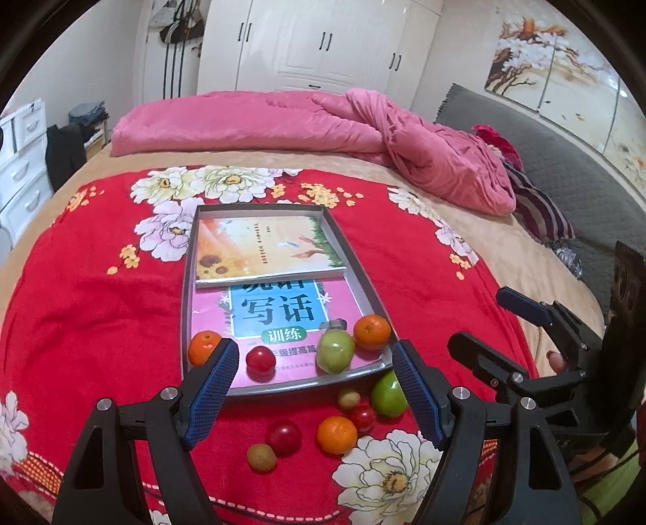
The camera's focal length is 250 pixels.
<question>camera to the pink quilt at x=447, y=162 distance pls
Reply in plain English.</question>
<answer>Measured from the camera, the pink quilt at x=447, y=162 is 0.601 m away.</answer>
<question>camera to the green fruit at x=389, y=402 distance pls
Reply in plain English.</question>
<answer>Measured from the camera, the green fruit at x=389, y=402 is 0.220 m away.</answer>
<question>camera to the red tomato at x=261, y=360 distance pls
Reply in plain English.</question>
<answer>Measured from the camera, the red tomato at x=261, y=360 is 0.221 m away.</answer>
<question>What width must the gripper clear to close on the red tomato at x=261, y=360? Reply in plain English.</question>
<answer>Width-wise, the red tomato at x=261, y=360 comes in at 0.029 m.</answer>
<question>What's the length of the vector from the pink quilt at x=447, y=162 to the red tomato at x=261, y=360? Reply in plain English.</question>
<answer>The estimated distance from the red tomato at x=261, y=360 to the pink quilt at x=447, y=162 is 0.705 m.</answer>
